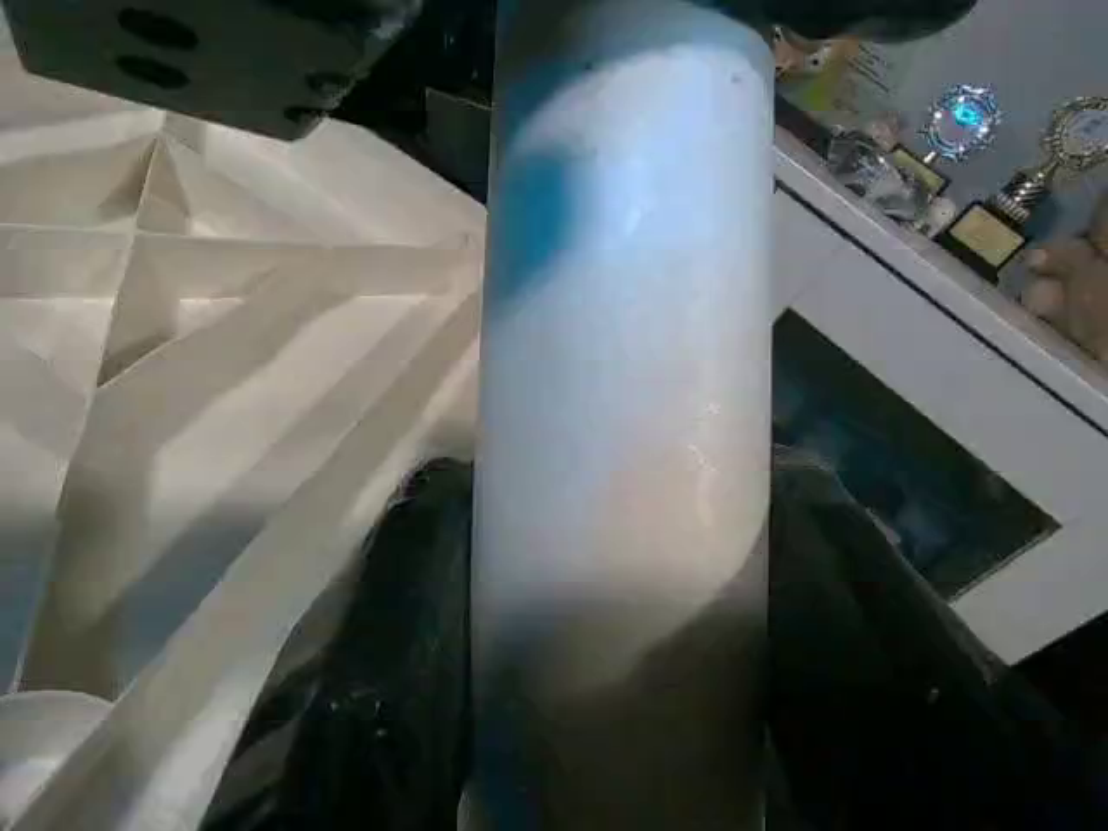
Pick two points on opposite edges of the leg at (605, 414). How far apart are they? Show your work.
True span ≈ 3.7 cm
Edge pixels: (480, 412), (769, 418)
Span in the image = √((769 − 480)² + (418 − 412)²) = 289 px
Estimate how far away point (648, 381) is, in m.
0.078
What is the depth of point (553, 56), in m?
0.084
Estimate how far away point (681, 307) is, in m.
0.080
